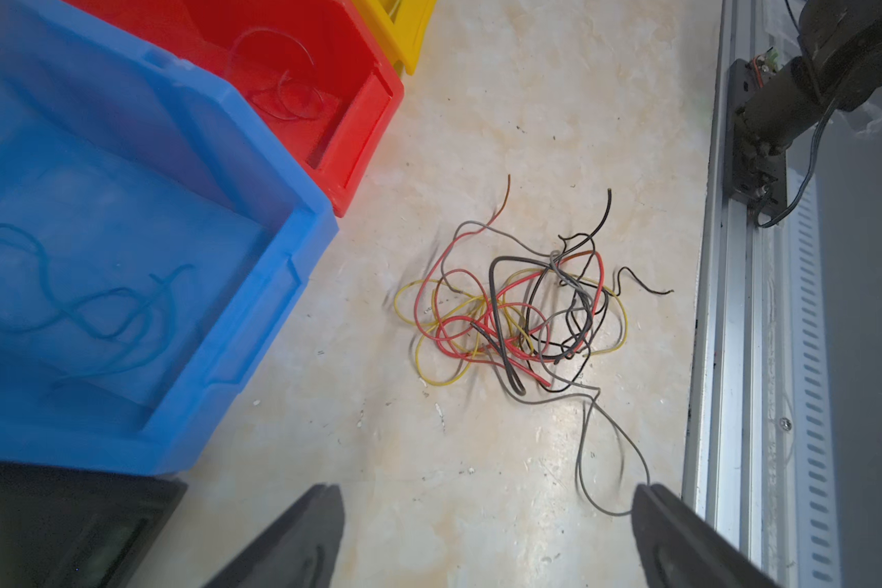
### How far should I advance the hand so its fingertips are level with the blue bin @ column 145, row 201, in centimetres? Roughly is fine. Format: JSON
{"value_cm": 17}

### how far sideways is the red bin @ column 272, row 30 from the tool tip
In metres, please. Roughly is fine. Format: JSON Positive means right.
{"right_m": -0.15}

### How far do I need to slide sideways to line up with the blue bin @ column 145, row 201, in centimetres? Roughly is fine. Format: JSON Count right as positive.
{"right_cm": -22}

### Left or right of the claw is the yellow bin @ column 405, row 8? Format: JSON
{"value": "left"}

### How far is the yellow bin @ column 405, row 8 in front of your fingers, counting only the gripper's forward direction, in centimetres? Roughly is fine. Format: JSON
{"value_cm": 28}

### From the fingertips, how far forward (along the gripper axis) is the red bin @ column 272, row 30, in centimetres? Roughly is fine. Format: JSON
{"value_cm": 24}

